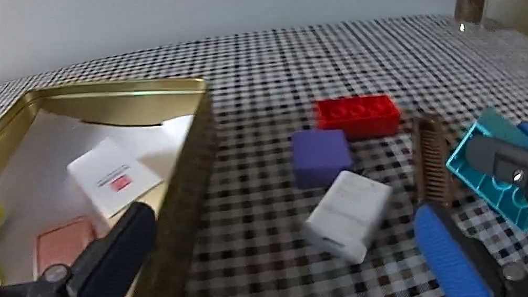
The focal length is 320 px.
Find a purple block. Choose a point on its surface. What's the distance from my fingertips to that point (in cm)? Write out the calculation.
Where the fingertips would meet: at (284, 196), depth ~ 13.1 cm
Purple block: at (321, 157), depth ~ 20.8 cm
Ahead = object depth - fingertip depth = 20.8 - 13.1 = 7.7 cm
Right of the fingertips ~ 2.4 cm
Down from the fingertips ~ -0.6 cm
Total distance = sqrt(ahead**2 + right**2 + down**2) = sqrt(7.7**2 + 2.4**2 + (-0.6)**2) = 8.1 cm
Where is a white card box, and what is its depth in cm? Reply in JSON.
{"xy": [113, 181], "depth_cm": 17.2}
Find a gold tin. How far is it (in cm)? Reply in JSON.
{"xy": [126, 91], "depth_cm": 24.2}
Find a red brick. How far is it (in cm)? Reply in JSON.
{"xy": [357, 115], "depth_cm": 24.6}
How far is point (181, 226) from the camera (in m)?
0.155
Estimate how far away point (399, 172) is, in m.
0.218
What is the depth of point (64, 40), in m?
0.404
